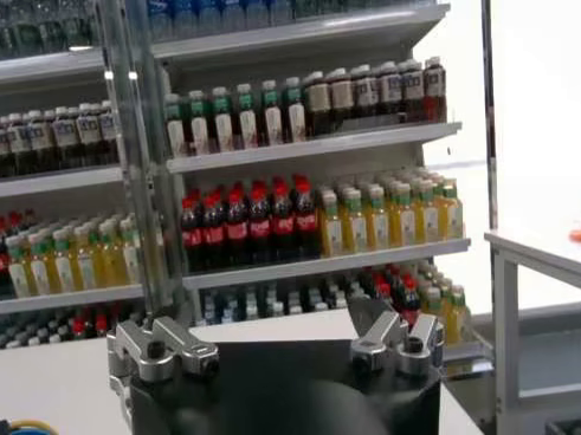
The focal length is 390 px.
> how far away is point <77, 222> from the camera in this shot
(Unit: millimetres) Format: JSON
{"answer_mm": 1253}
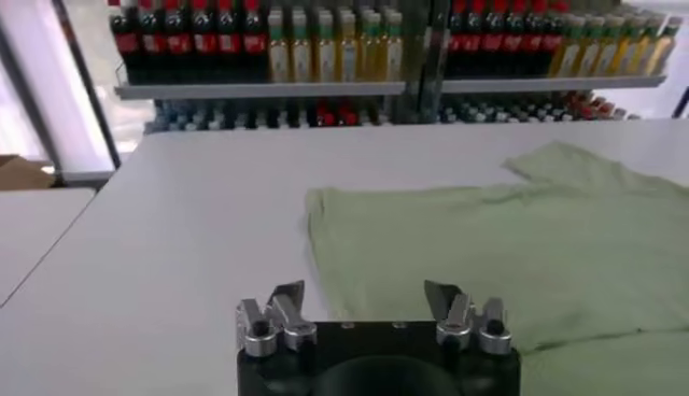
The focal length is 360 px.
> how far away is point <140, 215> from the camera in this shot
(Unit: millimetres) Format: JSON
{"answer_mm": 436}
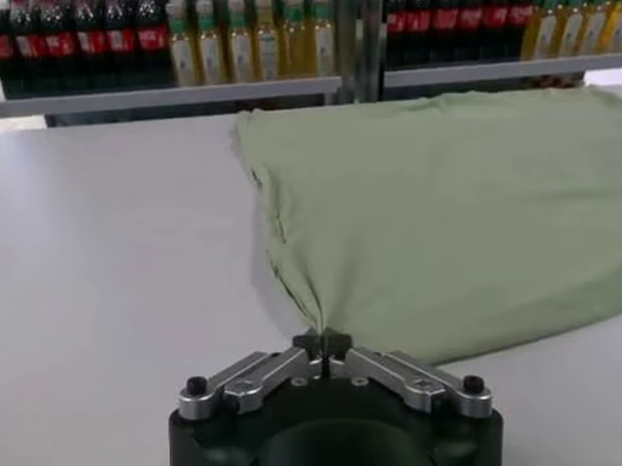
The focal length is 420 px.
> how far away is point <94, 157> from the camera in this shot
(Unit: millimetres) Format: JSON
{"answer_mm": 480}
